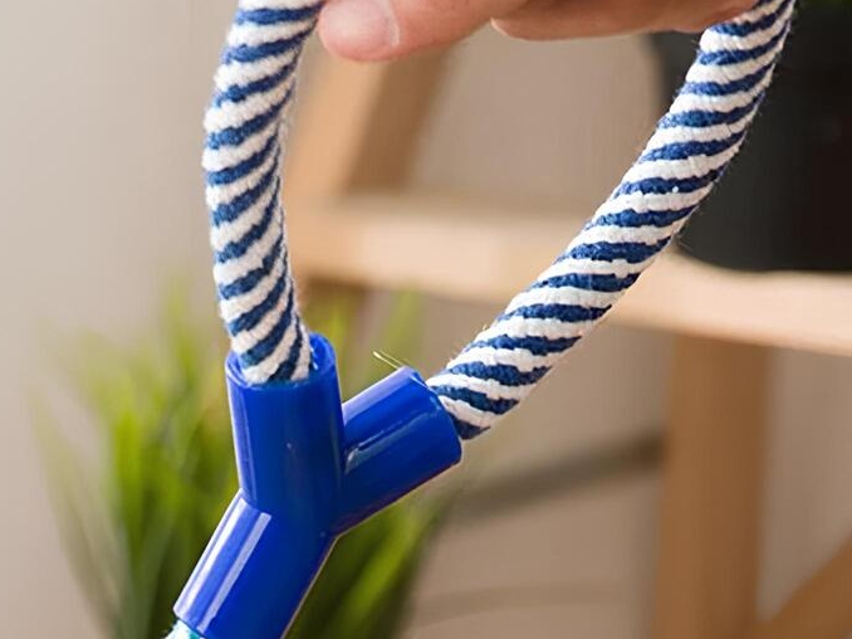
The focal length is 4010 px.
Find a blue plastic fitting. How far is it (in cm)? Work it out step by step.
Location: (305, 492)
Endpoints: (199, 637), (405, 367)
Apparent size = sqrt((405 - 199)**2 + (637 - 367)**2) = 340 px
Real size ~ 5.9 cm
Distance = focal length * real size / apparent size = 4010 * 5.9 / 340 = 69.6 cm
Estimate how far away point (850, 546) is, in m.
1.676
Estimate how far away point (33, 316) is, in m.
1.425
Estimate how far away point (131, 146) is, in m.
1.451
